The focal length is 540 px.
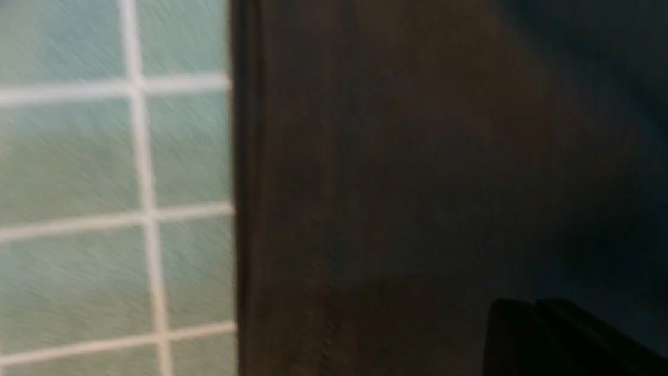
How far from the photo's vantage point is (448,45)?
6.67 inches

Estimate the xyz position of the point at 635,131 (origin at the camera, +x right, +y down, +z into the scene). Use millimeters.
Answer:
(101, -19, 185)

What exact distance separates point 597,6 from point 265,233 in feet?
0.416

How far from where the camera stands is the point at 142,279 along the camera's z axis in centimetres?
16.4

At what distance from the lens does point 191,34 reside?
15.8 cm

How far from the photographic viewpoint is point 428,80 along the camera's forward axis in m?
0.170

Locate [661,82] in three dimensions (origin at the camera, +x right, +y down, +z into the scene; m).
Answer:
(0.108, -0.035, 0.184)

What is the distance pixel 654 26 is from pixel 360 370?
0.148 meters

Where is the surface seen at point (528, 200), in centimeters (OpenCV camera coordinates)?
(6.5, 0.4, 18.2)

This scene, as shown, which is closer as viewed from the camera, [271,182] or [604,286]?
[271,182]

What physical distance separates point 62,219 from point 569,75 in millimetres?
163

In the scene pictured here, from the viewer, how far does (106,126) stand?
0.515ft

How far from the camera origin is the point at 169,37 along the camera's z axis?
0.157 metres

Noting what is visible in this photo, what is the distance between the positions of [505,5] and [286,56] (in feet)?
0.228

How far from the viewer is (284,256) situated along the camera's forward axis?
6.72 inches

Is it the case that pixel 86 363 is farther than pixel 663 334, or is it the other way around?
pixel 663 334

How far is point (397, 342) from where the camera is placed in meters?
0.182

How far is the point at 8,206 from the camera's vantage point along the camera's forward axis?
0.155 m

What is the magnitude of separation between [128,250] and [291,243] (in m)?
0.049

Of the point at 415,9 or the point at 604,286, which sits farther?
the point at 604,286

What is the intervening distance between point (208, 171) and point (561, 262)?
0.401 ft
